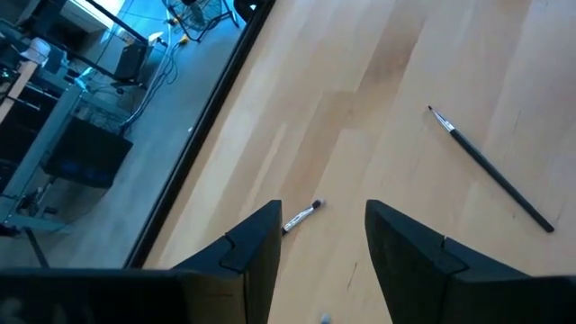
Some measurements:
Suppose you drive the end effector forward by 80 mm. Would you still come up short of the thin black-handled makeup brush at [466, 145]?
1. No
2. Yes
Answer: 2
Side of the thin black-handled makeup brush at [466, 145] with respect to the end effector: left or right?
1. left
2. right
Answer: 2
